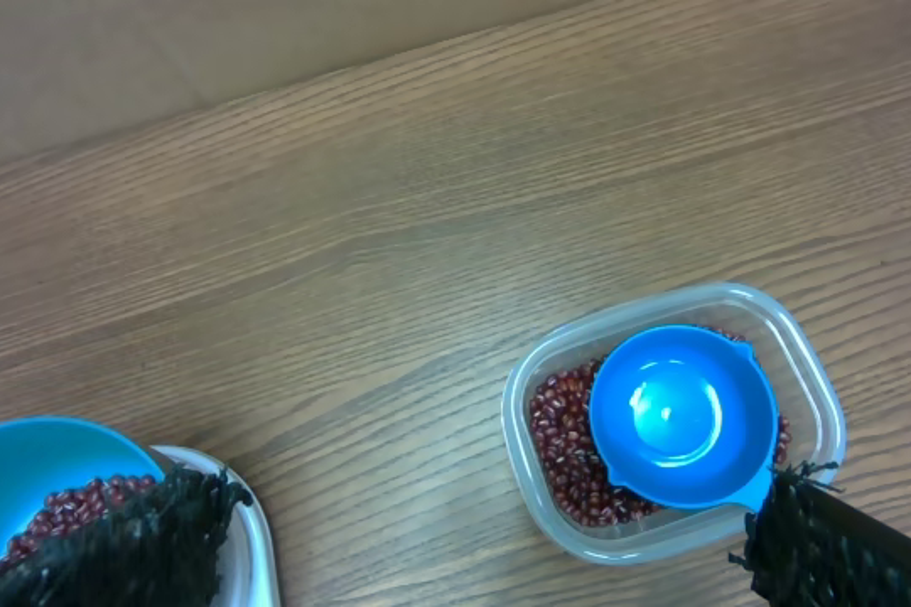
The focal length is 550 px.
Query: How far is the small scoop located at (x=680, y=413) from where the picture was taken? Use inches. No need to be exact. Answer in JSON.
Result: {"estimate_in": 11}
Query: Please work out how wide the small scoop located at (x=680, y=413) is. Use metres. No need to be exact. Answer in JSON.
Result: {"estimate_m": 0.09}
